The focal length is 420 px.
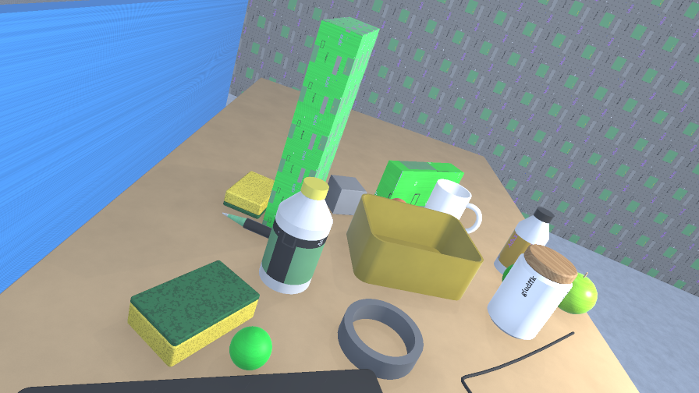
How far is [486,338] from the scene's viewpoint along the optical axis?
0.568 meters

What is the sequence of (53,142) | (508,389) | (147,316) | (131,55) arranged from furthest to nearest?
(131,55) → (53,142) → (508,389) → (147,316)

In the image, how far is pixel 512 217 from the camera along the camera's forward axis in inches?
38.88

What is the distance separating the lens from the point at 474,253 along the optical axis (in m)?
0.626

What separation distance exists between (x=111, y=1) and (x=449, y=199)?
59.9 centimetres

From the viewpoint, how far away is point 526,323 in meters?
0.572

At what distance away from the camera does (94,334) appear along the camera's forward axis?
1.256 ft

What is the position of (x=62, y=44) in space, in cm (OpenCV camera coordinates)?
(-33.7, -17.9, 49.5)

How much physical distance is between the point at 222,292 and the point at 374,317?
191mm

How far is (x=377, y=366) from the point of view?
0.442 m

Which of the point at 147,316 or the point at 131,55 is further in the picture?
the point at 131,55

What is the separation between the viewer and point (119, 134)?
2.328ft

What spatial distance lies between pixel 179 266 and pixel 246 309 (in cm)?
11.2

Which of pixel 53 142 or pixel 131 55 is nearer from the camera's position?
pixel 53 142

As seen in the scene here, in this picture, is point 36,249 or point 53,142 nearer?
point 53,142

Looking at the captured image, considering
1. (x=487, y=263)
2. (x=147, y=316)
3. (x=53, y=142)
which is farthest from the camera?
(x=487, y=263)

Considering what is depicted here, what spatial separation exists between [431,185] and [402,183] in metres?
0.081

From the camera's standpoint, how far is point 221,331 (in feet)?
1.382

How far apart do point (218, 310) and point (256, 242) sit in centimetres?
17.7

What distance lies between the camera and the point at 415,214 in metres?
0.693

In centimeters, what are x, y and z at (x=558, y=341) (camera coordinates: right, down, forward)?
(30.5, 21.2, 61.5)

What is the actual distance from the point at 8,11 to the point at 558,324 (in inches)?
31.39

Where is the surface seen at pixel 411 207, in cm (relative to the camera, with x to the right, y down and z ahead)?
(10.1, 1.8, 68.5)
